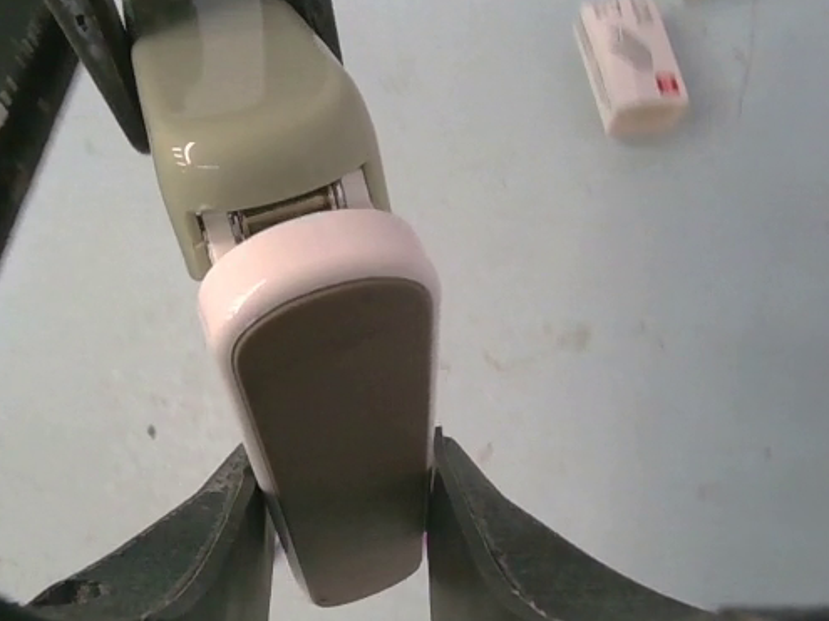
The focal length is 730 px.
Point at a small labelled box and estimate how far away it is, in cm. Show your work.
Pixel: (637, 81)
Endpoints: (590, 77), (672, 53)
Span in the image = √((672 − 590)² + (77 − 53)²) = 85 px
Real span ≈ 3.2 cm
Depth = focal length × real span ÷ span in the image = 730 × 3.2 ÷ 85 = 27.5 cm
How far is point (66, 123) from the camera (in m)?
0.36
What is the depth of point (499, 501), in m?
0.11
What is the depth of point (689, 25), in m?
0.30
